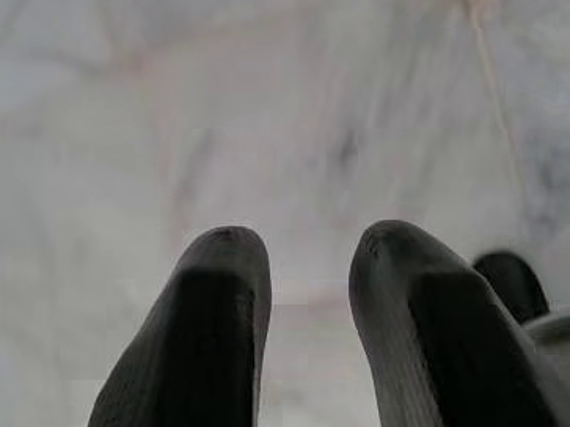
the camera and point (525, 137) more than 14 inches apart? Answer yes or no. Yes.
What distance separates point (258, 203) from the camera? Around 28.2 inches.
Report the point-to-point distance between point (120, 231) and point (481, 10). Around 19.0 inches.
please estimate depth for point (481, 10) Around 26.4 inches.
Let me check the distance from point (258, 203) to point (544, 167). Around 11.8 inches.
